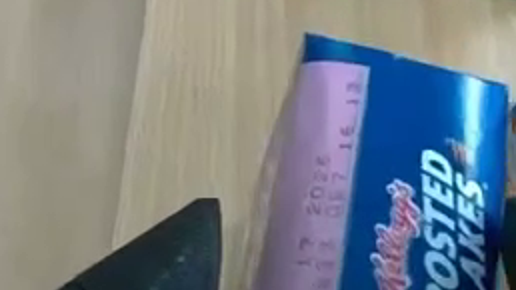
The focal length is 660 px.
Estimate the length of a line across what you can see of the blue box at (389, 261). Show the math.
True span ≈ 3.6 cm
Opposite edges: (262, 247), (492, 273)
Apparent span = √((492 − 262)² + (273 − 247)²) = 231 px
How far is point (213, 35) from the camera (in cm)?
25.9
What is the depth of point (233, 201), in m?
0.23
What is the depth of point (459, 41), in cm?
28.5
